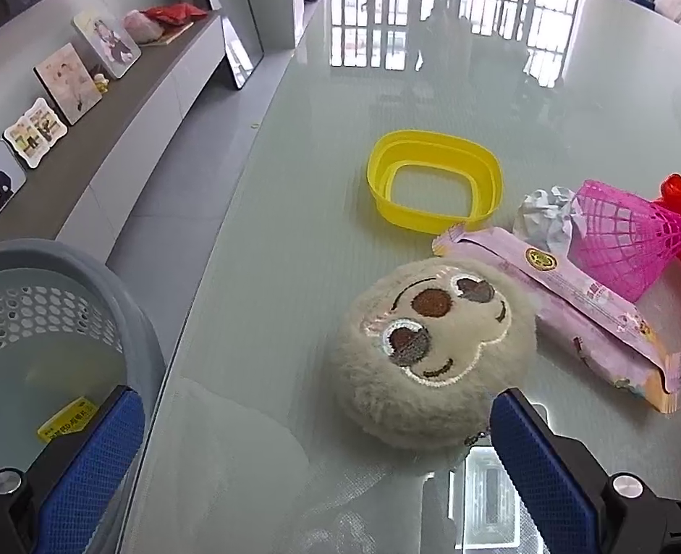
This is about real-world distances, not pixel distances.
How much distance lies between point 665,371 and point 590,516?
0.140 m

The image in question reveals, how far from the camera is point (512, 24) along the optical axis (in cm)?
47.1

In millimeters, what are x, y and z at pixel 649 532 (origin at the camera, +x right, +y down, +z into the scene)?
(53, 43, 52)

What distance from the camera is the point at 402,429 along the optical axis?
0.132 metres

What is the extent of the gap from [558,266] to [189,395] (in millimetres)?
170

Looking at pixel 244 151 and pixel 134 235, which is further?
pixel 244 151

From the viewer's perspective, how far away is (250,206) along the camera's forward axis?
0.239 m

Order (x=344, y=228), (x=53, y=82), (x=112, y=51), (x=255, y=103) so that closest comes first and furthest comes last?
(x=344, y=228) < (x=53, y=82) < (x=112, y=51) < (x=255, y=103)

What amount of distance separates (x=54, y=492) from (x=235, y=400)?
108 millimetres

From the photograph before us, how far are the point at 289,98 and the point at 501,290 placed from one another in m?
0.238

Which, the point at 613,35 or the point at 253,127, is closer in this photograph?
the point at 613,35

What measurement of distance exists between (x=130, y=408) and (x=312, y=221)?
152 millimetres

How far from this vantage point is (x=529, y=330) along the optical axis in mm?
142

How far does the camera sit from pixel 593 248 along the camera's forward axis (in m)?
0.205

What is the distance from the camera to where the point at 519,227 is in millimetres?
217

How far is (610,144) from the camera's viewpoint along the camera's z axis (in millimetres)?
301

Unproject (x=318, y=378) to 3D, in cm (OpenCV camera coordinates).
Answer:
(-0.9, 4.1, 17.6)

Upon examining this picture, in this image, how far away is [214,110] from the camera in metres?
1.699

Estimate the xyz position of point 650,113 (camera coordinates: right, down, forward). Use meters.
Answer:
(0.321, -0.163, 0.350)

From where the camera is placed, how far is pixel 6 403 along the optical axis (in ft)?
1.002

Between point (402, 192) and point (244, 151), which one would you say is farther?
point (244, 151)

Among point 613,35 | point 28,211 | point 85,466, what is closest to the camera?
point 85,466

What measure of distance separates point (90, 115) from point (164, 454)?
114.7 cm
